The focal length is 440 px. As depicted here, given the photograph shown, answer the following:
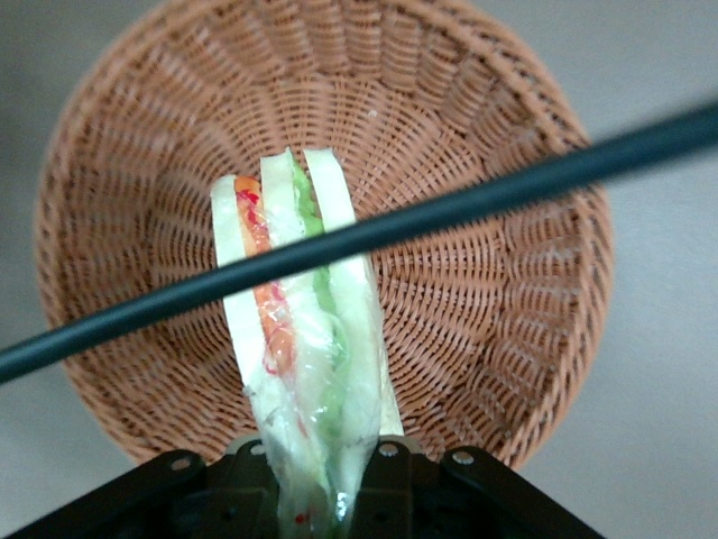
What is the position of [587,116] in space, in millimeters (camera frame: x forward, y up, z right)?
(244, 90, 127)

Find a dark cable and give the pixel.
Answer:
(369,235)

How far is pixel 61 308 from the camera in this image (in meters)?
0.233

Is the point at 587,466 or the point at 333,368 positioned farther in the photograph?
the point at 587,466

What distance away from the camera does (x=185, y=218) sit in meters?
0.258

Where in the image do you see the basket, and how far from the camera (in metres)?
[482,168], 0.240 metres

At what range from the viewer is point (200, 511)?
0.288ft

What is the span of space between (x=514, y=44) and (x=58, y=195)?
9.13 inches

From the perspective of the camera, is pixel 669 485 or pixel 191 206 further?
pixel 669 485

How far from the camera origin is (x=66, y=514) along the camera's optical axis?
3.66 inches

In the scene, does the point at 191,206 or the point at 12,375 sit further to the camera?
the point at 191,206

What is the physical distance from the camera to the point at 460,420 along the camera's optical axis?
0.825ft

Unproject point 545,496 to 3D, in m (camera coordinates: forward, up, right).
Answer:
(0.097, -0.049, 0.041)

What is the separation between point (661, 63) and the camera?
0.775ft

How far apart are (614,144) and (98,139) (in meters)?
0.233

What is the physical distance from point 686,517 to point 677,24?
29.8cm

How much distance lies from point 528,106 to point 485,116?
0.028 metres

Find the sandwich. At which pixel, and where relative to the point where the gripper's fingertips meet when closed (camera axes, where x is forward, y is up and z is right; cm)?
(296,348), offset (-4.9, 3.3, -0.5)

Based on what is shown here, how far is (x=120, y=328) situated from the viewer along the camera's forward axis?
11.3 cm

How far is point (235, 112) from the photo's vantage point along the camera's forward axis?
0.245 meters
